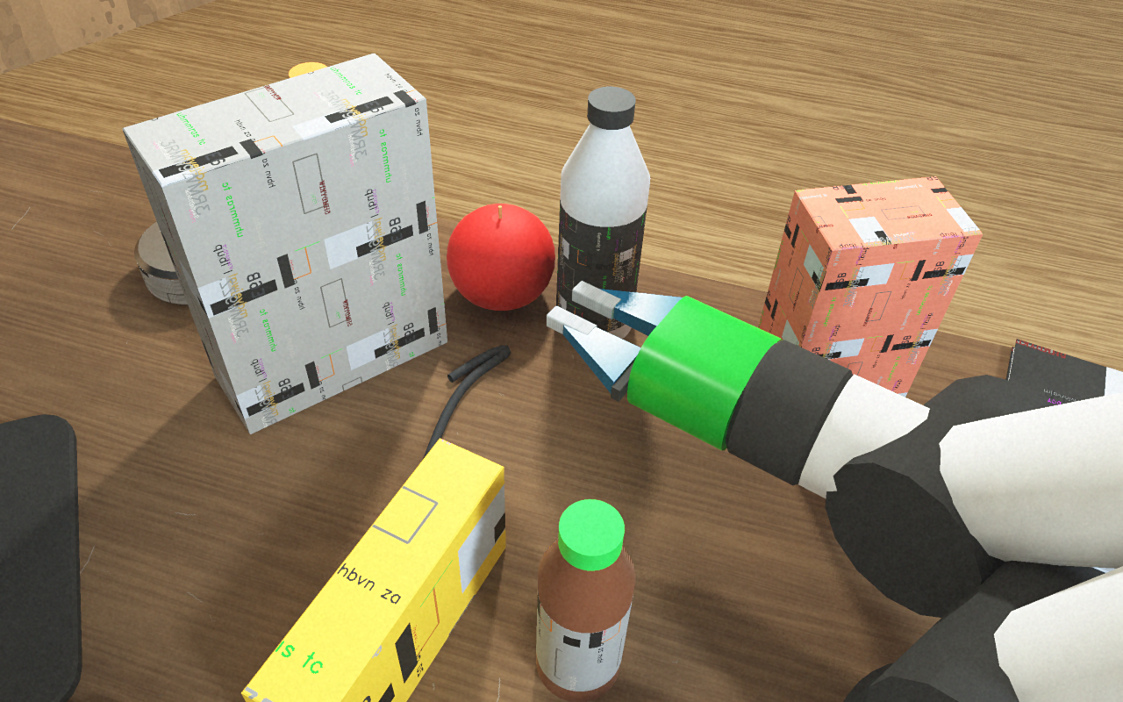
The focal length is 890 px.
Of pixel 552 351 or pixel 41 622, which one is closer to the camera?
pixel 41 622

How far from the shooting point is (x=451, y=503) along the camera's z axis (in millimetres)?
479

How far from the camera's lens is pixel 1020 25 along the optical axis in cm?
284.1

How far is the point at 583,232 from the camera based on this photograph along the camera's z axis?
606mm

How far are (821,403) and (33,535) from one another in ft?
1.541

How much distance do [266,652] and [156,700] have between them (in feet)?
0.197

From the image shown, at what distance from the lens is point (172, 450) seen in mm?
602

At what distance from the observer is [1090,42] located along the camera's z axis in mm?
2773

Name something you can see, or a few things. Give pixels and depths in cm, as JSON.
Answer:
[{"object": "bottle", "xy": [603, 207], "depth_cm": 58.6}]

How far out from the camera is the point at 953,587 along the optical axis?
0.423 m

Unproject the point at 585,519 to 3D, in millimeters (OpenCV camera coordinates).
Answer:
(11, 78, 411)

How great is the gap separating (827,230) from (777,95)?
6.995 feet

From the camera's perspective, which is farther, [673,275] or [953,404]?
[673,275]

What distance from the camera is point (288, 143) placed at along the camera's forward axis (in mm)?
492

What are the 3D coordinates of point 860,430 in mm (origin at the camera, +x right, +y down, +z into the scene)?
(151, 40, 451)

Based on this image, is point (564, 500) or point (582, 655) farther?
point (564, 500)

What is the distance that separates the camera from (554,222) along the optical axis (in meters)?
2.077

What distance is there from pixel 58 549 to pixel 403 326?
254mm
